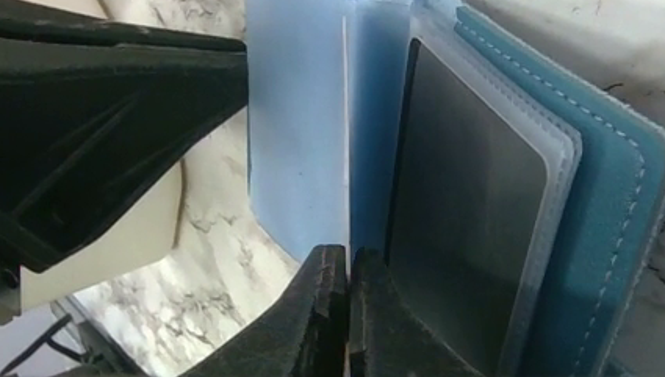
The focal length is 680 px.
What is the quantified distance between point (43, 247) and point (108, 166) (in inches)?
1.13

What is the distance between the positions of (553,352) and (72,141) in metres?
0.140

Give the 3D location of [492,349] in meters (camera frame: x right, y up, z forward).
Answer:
(0.029, -0.029, 0.123)

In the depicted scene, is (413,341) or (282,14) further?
(282,14)

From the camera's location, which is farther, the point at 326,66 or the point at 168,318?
the point at 168,318

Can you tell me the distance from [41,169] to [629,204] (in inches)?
6.13

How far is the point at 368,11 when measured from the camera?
146 millimetres

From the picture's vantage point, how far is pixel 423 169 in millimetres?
147

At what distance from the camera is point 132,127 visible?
0.647ft

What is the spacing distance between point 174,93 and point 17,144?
4.3 cm

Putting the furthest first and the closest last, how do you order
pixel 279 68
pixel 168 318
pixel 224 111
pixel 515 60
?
pixel 168 318
pixel 224 111
pixel 279 68
pixel 515 60

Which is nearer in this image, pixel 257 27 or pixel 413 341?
pixel 413 341

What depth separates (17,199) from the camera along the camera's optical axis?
0.609ft

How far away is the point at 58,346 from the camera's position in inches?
24.95

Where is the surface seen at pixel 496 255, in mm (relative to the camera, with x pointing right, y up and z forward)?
(29, -12, 119)

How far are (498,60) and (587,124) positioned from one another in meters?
0.029

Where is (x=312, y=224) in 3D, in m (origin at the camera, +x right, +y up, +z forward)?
(-0.005, -0.010, 0.193)

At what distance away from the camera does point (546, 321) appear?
0.356ft

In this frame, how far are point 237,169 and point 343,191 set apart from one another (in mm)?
100

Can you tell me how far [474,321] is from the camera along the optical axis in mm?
130

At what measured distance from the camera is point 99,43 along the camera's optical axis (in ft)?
0.626

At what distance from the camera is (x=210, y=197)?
29.4cm

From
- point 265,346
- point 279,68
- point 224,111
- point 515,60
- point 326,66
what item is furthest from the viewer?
point 224,111
